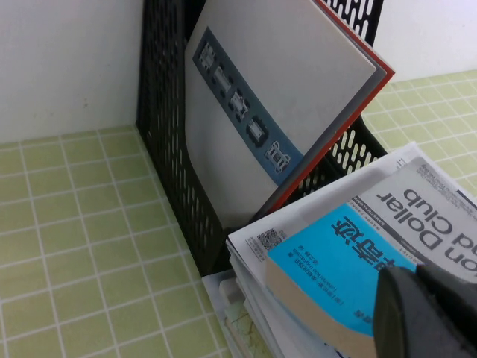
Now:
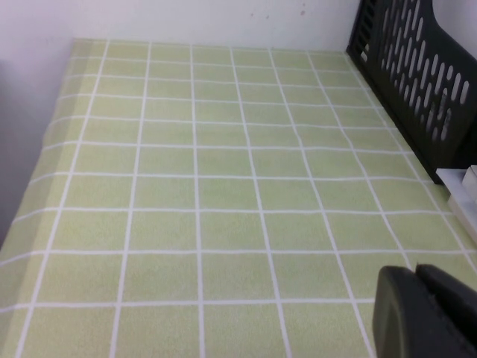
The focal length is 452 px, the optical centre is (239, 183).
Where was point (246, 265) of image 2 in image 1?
out of view
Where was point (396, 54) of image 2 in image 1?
[169, 161]
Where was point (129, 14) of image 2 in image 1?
out of view
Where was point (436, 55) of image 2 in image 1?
[192, 188]
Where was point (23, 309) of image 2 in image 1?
out of view
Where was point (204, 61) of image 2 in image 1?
out of view
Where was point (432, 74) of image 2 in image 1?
[192, 201]
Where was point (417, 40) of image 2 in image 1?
[180, 164]
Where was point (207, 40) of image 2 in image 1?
out of view
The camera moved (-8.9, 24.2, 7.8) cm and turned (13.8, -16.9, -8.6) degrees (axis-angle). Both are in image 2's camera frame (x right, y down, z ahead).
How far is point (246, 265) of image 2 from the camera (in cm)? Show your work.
In image 1: out of view, so can't triangulate
Estimated depth ≈ 30.7 cm
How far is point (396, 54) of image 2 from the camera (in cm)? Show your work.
In image 1: (169, 161)
Lens distortion: small
Without the rotation = (169, 161) rotated by (-13.8, 16.9, 8.6) degrees = (299, 271)
Parallax in y = 271 − 54 = 217 px
Pixels from centre = 271 − 183 = 88 px
Depth = (focal length × move down − pixels from centre × move ahead) / parallax = (452 × 24.2 − 88 × 7.8) / 217 = (10938.4 − 686.4) / 217 = 10252 / 217 = 47.2 cm
